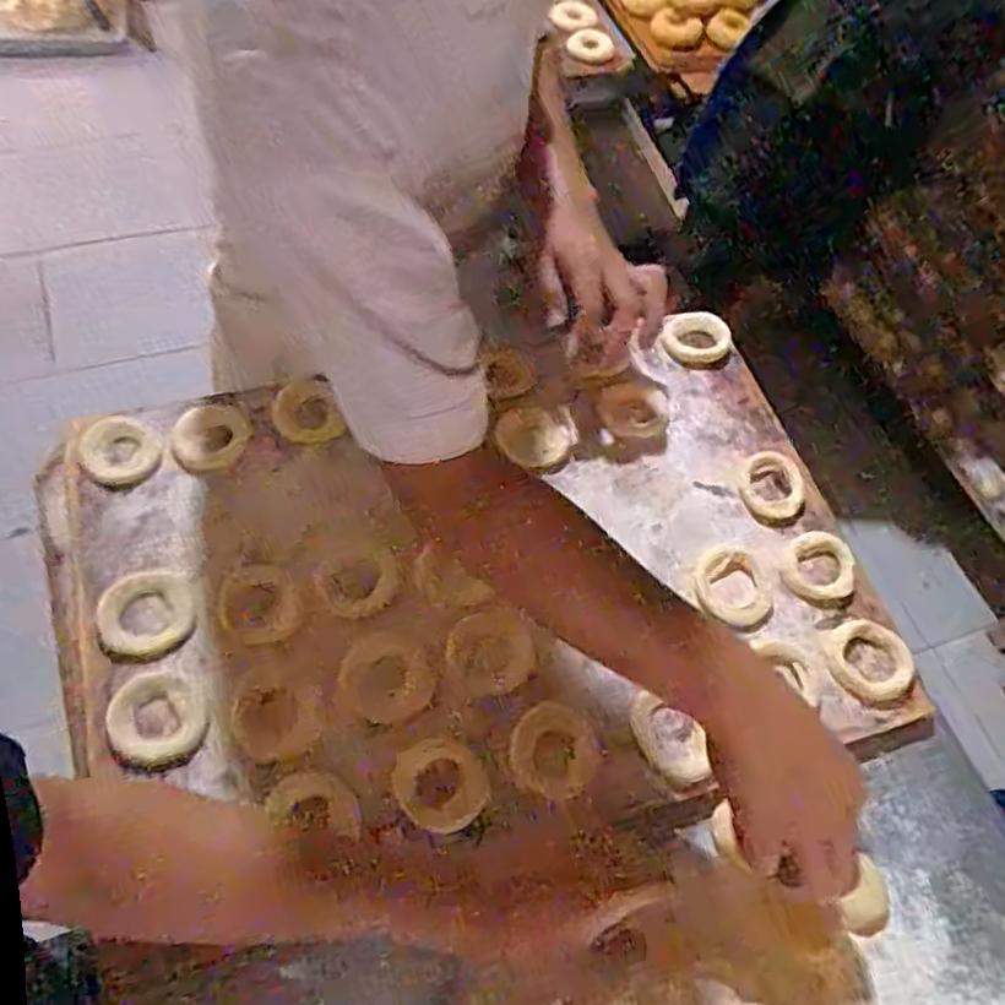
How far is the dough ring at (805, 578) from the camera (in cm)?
68.4
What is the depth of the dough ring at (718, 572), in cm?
66.7
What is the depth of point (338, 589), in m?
0.62
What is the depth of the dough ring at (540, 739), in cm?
59.2
